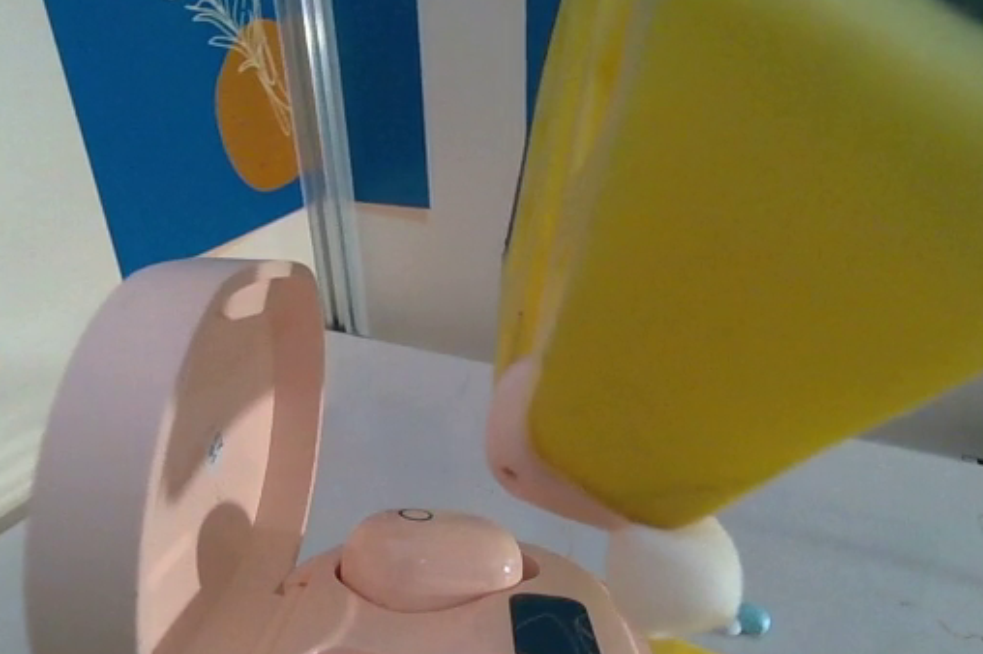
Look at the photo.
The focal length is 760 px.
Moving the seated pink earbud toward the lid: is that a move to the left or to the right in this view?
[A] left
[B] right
A
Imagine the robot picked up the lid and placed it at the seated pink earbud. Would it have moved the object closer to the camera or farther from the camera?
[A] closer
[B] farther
B
